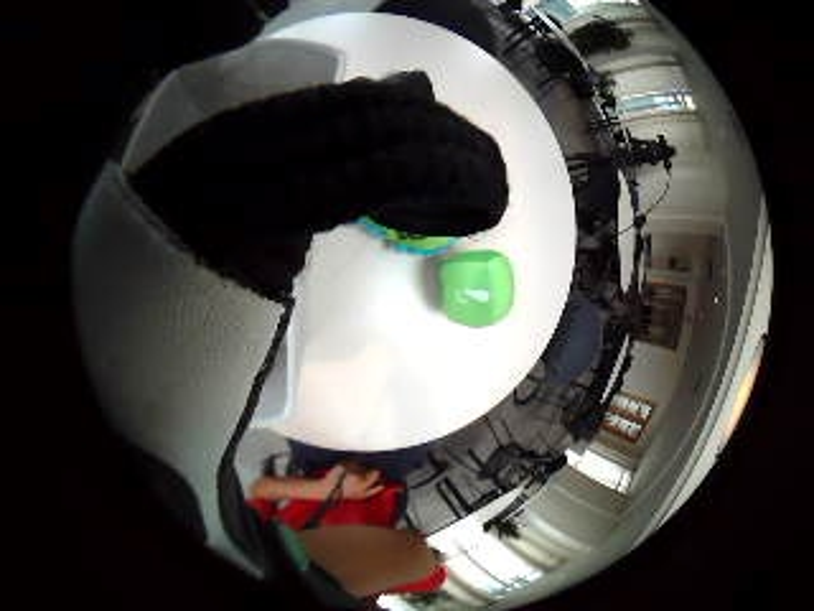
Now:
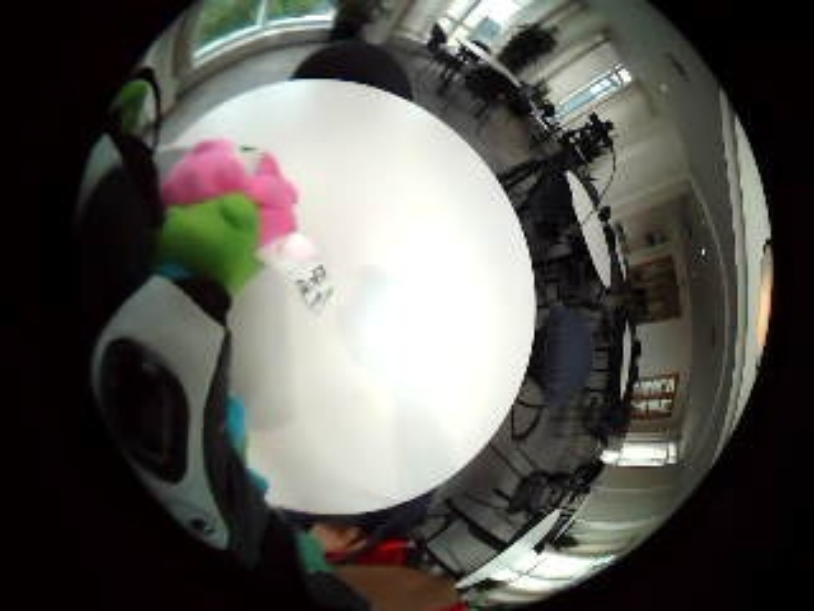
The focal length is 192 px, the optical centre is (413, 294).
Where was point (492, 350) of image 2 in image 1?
[530, 316]
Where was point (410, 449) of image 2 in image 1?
[448, 389]
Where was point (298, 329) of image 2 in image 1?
[374, 260]
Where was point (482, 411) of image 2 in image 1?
[508, 367]
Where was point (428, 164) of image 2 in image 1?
[514, 128]
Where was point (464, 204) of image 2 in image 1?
[537, 176]
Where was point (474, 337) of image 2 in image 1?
[520, 300]
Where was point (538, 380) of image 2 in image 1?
[543, 356]
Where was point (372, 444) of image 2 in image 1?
[419, 380]
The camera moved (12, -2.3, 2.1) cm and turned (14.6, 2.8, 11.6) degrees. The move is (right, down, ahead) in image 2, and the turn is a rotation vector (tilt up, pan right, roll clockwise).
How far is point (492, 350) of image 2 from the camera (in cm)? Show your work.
Same point in image 1: (530, 316)
Lens distortion: too large to triangulate
Depth by eye ≈ 45.1 cm
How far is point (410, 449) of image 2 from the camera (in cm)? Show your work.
Same point in image 1: (448, 389)
Lens distortion: too large to triangulate
Depth by eye ≈ 32.5 cm
